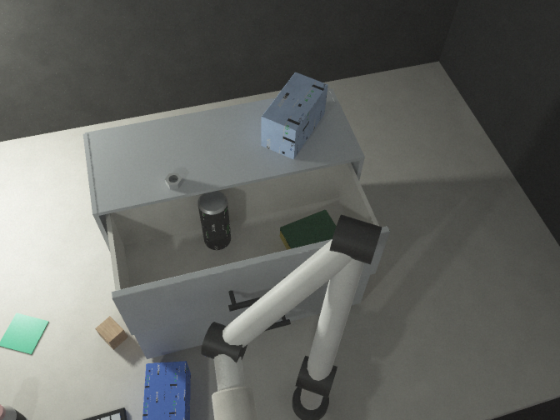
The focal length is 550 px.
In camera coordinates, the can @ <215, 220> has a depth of 0.996 m.
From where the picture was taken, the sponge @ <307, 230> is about 1.079 m away.
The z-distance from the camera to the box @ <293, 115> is 0.967 m.
